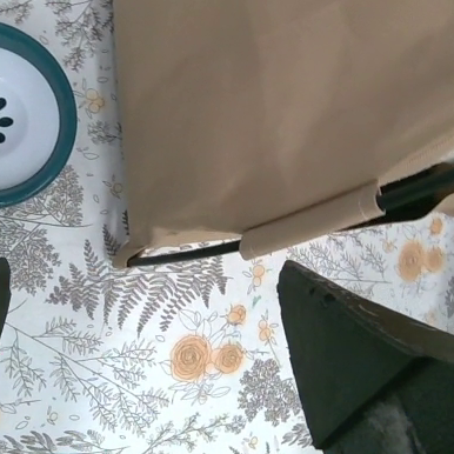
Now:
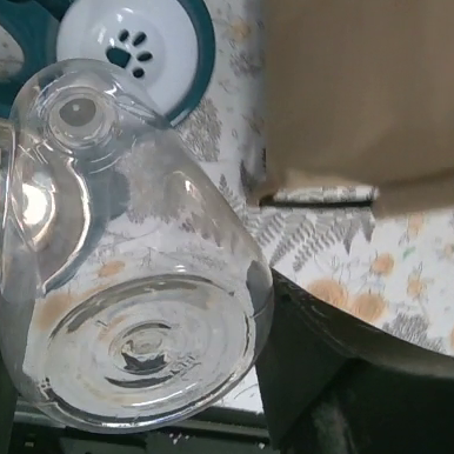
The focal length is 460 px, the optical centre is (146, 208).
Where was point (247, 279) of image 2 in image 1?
moved
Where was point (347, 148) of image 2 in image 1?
[210, 200]
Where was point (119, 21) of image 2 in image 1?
out of view
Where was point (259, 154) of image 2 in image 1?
[120, 218]
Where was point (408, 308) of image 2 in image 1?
[262, 354]
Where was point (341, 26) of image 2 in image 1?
[193, 95]
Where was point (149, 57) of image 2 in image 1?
[11, 122]
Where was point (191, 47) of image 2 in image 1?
[53, 115]
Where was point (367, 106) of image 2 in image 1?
[224, 161]
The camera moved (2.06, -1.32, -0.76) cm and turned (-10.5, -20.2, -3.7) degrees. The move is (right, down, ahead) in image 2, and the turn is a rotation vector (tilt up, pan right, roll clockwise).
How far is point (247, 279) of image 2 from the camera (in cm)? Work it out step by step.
Match in image 1: it moved, so can't triangulate
Depth ≈ 12.1 cm
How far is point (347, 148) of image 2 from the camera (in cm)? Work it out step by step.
Match in image 1: (210, 200)
Lens distortion: small
Corrected for the turn = (210, 200) rotated by (10.5, 20.2, 3.7) degrees = (399, 118)
Parallax in x = 399 - 347 = 52 px
Pixels from centre = 399 - 146 = 253 px
Depth = (focal length * move right - pixels from centre * move ahead) / parallax = (460 * 2.06 - 253 * (-0.76)) / 52 = (947.6 - (-192.28)) / 52 = 1139.88 / 52 = 21.9 cm
